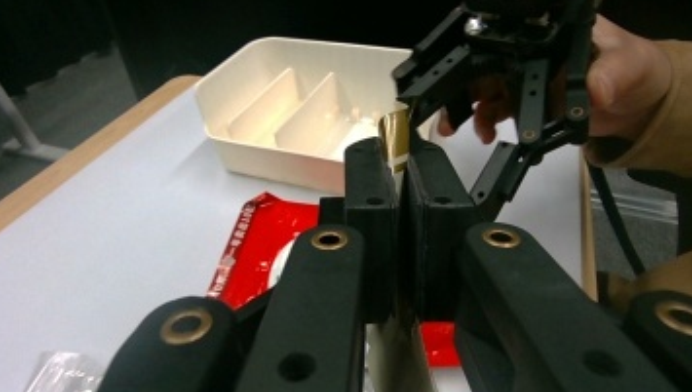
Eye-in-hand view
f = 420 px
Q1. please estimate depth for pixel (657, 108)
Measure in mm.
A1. Approximately 251mm

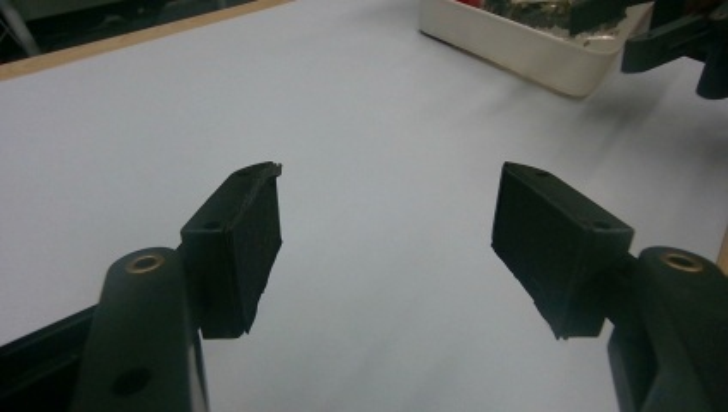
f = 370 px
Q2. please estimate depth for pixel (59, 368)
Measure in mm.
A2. Approximately 62mm

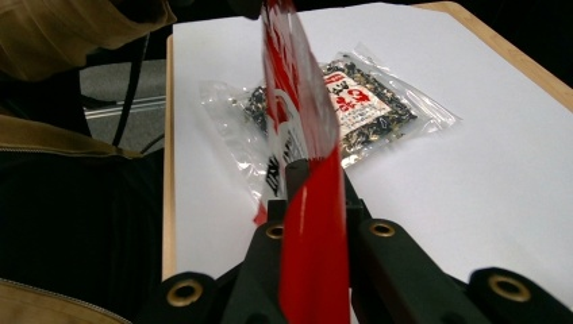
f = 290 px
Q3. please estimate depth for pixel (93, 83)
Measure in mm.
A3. Approximately 1455mm

